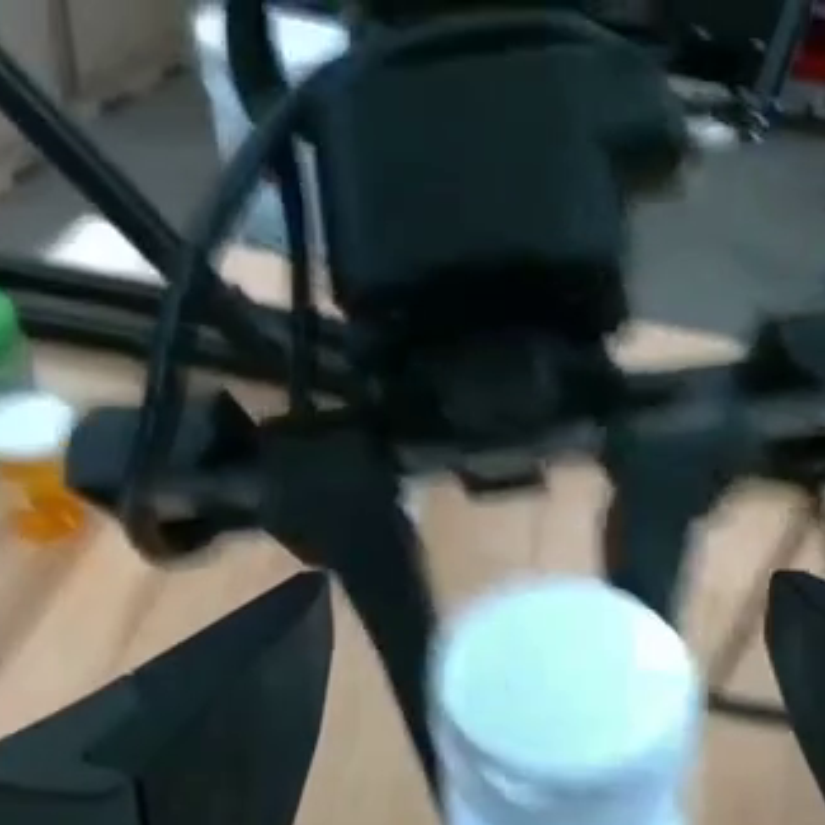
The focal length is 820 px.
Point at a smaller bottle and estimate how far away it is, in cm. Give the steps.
Pixel: (26, 420)
Edge pixels: (23, 394), (38, 541)
Apparent span = √((38 - 23)² + (541 - 394)²) = 148 px
Real span ≈ 7.7 cm
Depth = focal length · real span / apparent span = 820 · 7.7 / 148 = 42.7 cm
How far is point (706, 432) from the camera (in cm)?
16.4
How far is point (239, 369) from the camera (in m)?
0.56
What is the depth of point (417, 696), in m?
0.16
